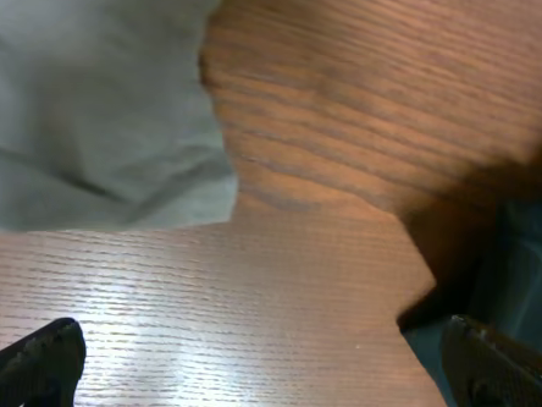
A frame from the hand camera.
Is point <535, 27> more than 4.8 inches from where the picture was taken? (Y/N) Y
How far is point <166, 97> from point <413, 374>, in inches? 9.4 inches
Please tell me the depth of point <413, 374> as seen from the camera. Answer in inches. 10.7 inches
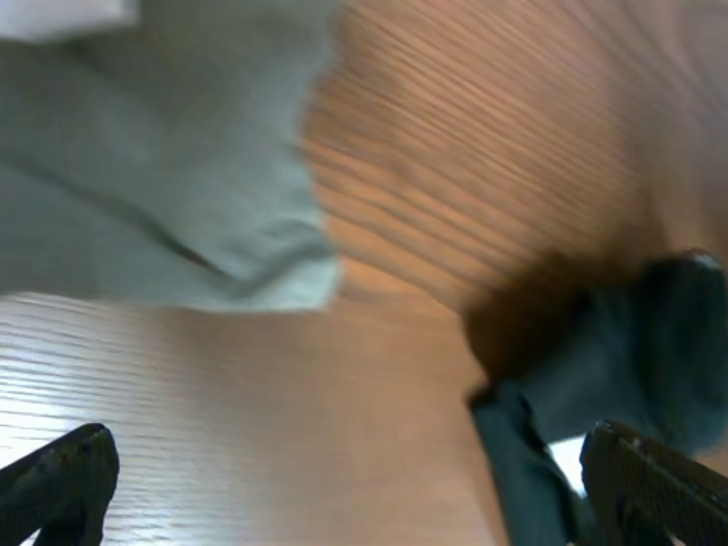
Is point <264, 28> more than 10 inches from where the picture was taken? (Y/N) N
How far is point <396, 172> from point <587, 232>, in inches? 6.2 inches
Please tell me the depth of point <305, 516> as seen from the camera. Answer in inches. 10.2 inches
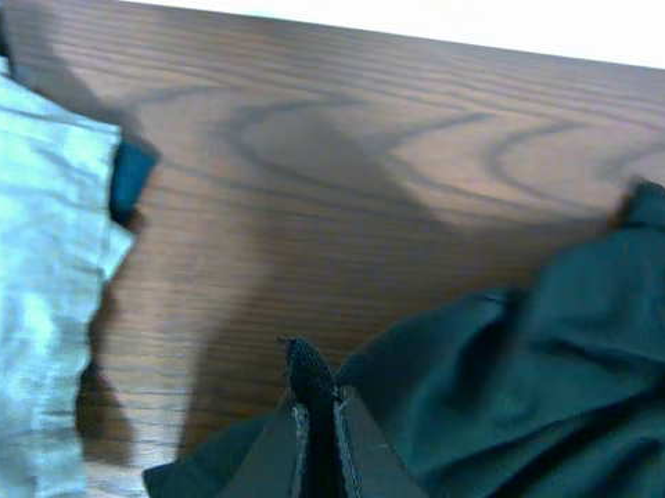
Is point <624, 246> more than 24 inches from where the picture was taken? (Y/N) N
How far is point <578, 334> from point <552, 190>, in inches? 4.5 inches
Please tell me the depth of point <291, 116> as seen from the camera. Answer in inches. 13.3 inches
